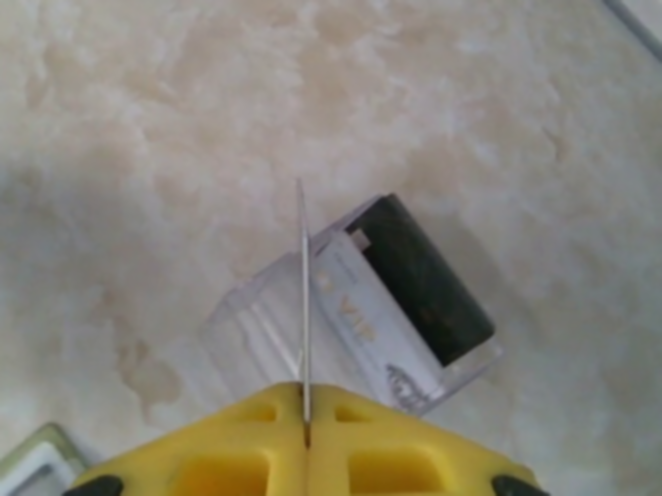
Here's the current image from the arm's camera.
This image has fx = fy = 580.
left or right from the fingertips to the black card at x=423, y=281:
right
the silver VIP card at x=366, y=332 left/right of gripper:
right
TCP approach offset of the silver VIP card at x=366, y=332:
165 mm
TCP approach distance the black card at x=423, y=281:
174 mm
